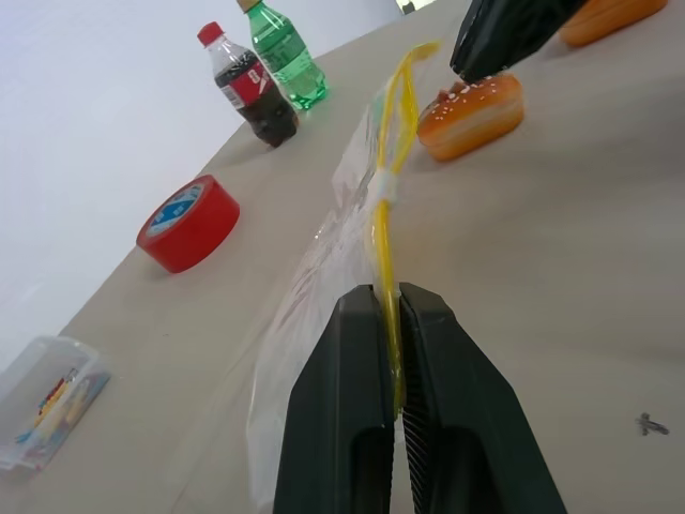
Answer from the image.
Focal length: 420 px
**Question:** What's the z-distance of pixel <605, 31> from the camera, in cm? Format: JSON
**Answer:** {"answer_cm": 30.9}

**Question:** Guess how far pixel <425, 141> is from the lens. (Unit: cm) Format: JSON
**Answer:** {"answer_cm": 31.0}

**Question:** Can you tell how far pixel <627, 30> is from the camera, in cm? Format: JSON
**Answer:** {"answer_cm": 29.0}

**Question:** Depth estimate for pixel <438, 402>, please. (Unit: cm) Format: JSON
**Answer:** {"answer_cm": 6.2}

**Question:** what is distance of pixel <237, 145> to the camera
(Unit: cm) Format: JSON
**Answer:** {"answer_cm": 70.7}

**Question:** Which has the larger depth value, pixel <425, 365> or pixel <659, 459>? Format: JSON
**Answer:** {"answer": "pixel <659, 459>"}

